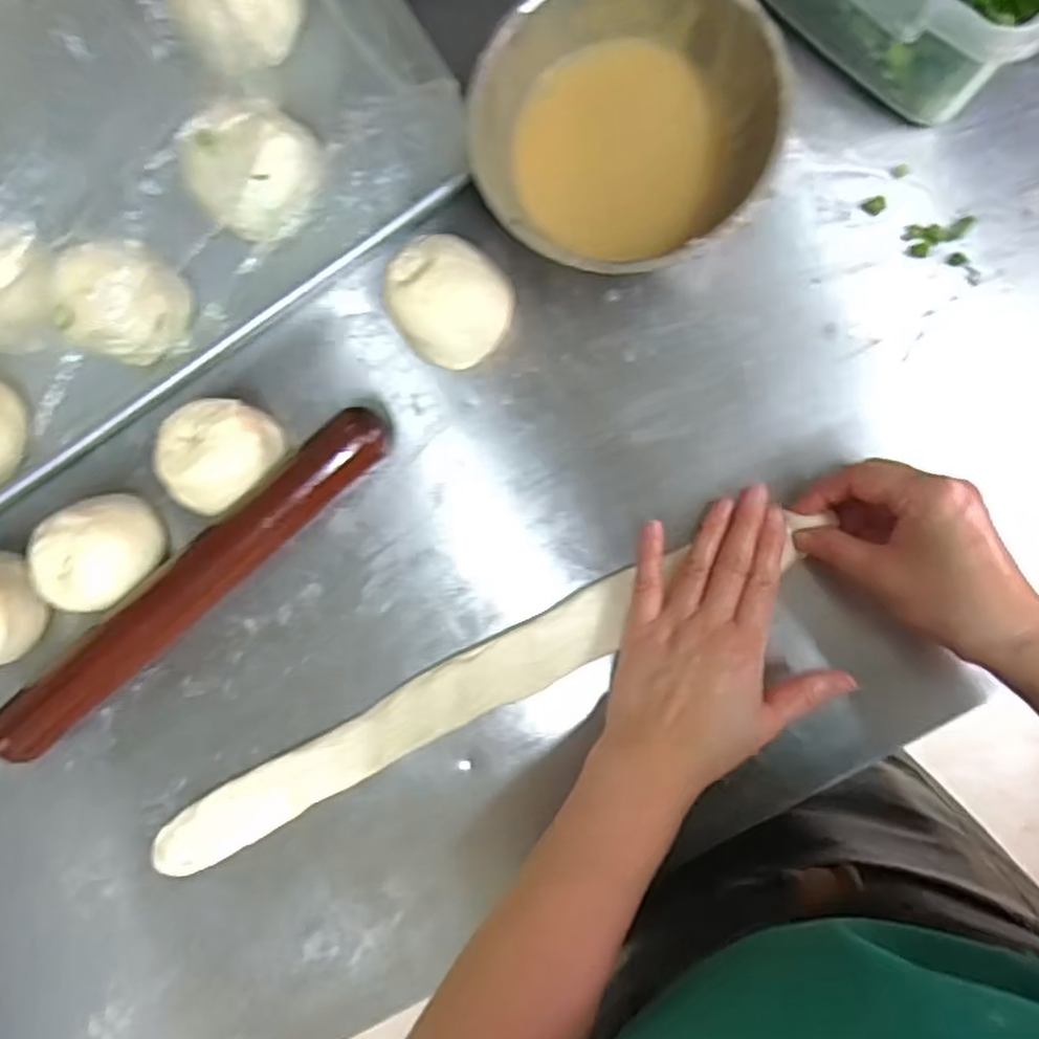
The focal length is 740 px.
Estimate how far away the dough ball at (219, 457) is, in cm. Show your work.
Opposite edges: (174, 501), (264, 411)
Actual size ≈ 8.1 cm
Size in pixels = √((264 − 174)² + (501 − 411)²) = 127 px
Depth = focal length × actual size / size in pixels = 740 × 8.1 / 127 = 47.2 cm
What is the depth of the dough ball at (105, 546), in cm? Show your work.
Opposite edges: (26, 551), (166, 551)
Actual size ≈ 9.0 cm
Size in pixels = 166 − 26 = 140 px
Depth = focal length × actual size / size in pixels = 740 × 9.0 / 140 = 47.6 cm
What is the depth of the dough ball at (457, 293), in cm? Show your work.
Opposite edges: (399, 252), (496, 349)
Actual size ≈ 8.4 cm
Size in pixels = √((496 − 399)² + (349 − 252)²) = 137 px
Depth = focal length × actual size / size in pixels = 740 × 8.4 / 137 = 45.4 cm
